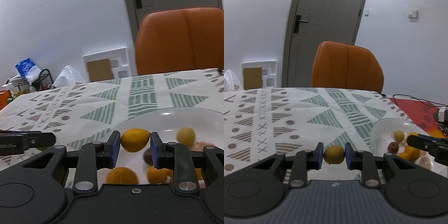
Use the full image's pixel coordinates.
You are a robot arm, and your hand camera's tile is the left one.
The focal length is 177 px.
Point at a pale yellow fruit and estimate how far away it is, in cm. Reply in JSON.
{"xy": [187, 136], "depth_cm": 22.2}
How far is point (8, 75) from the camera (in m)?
1.933
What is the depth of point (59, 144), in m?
0.278
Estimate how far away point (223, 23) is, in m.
0.625
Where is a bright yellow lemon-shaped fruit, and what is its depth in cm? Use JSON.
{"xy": [135, 142], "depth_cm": 12.7}
